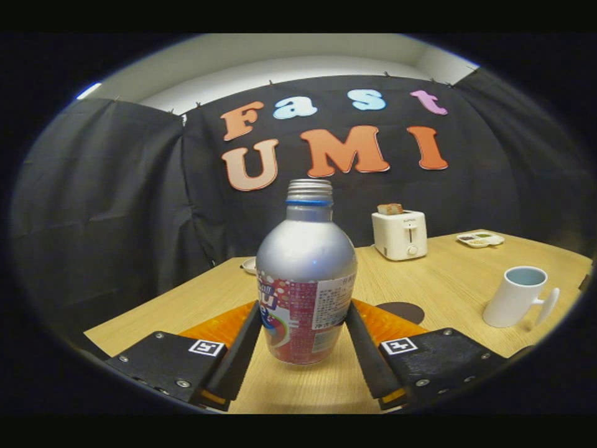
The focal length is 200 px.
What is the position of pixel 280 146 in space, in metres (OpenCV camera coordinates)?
(-0.090, -0.442, 0.944)

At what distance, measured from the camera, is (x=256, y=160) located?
0.984 meters

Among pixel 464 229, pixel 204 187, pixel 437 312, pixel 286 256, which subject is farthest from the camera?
pixel 204 187

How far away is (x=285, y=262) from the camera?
10.0 cm

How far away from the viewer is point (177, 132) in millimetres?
1012

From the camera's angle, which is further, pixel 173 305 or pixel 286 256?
pixel 173 305

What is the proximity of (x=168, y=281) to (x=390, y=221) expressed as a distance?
1.032 metres

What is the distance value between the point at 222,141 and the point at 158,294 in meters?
0.997

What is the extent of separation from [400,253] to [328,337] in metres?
0.513

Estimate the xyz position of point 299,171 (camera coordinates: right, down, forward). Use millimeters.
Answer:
(5, -287, 939)

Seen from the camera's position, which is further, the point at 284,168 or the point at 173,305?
the point at 284,168

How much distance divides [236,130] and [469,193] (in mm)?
1283

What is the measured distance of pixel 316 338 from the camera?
107mm

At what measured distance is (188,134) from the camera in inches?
41.12

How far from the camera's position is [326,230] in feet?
0.355

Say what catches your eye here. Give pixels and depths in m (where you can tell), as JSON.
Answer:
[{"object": "small white dish", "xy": [249, 265], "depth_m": 0.730}, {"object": "small tray", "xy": [481, 238]}, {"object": "dark round coaster", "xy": [405, 310]}, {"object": "wooden table", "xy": [454, 274], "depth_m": 0.362}, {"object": "white toaster", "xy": [402, 234], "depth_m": 0.547}, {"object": "silver aluminium bottle", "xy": [305, 262], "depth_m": 0.098}]

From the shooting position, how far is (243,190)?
102.6 centimetres

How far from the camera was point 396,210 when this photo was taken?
628 millimetres
